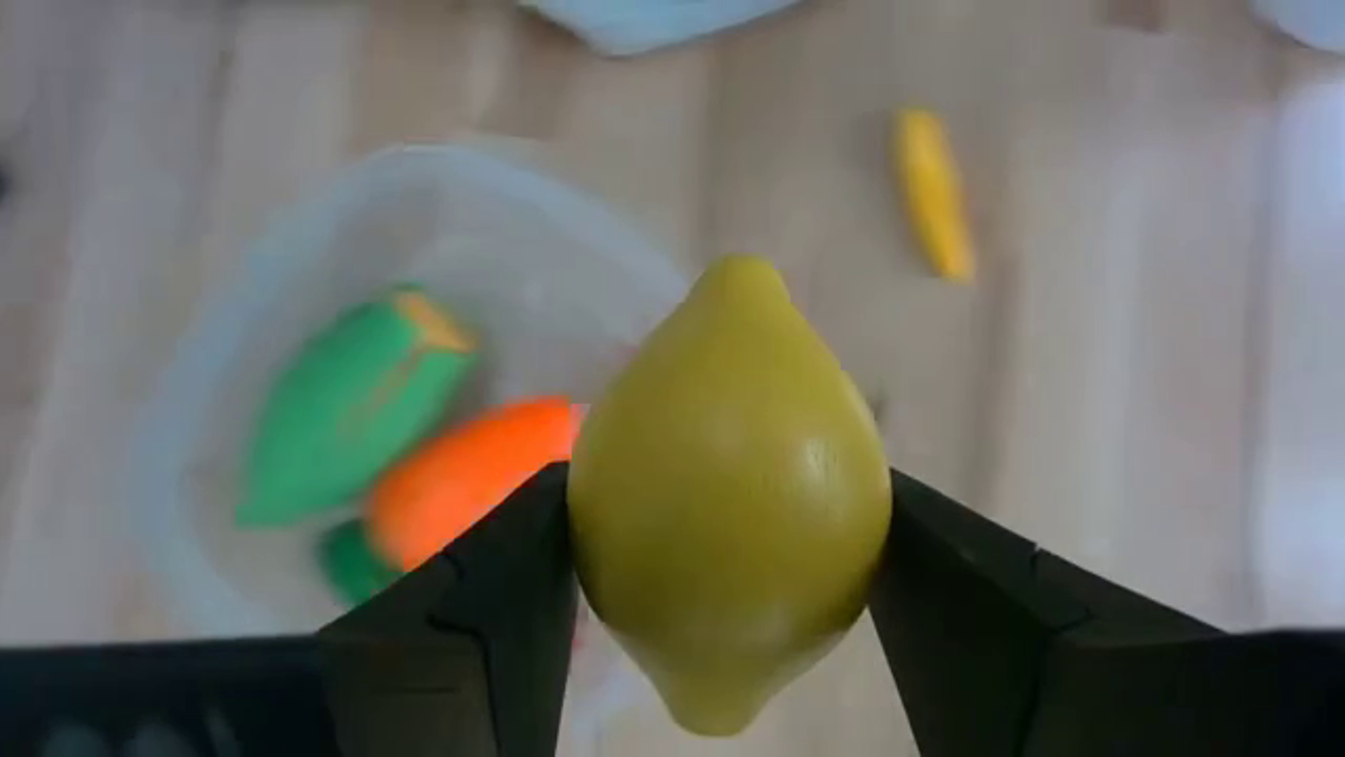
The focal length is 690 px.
> Hey, can you tell me if the yellow lemon is wider than 0.7 in?
Options: Yes | No
Yes
> In comparison to the yellow lemon, how is the orange carrot placed relative to the camera: closer or farther?
Options: farther | closer
farther
> Which side of the image would the yellow lemon move toward on its way to the orange carrot, the left or the right?
Options: right | left
left
